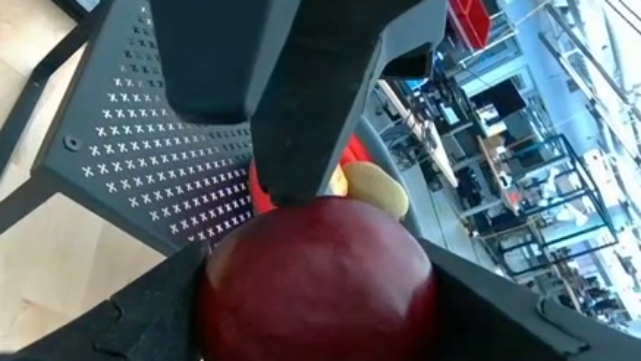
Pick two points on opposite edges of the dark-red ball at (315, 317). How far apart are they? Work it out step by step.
Real span ≈ 4.1 cm
Opposite edges: (198, 317), (434, 317)
Span in the image = 434 − 198 = 236 px
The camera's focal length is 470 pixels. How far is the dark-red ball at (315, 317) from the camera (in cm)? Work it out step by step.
Depth = focal length × real span / span in the image = 470 × 4.1 / 236 = 8.2 cm
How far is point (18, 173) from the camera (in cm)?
37.4
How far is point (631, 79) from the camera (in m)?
4.381
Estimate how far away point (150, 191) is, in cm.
28.7
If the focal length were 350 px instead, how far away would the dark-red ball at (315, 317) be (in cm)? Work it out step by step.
Depth = focal length × real span / span in the image = 350 × 4.1 / 236 = 6.1 cm
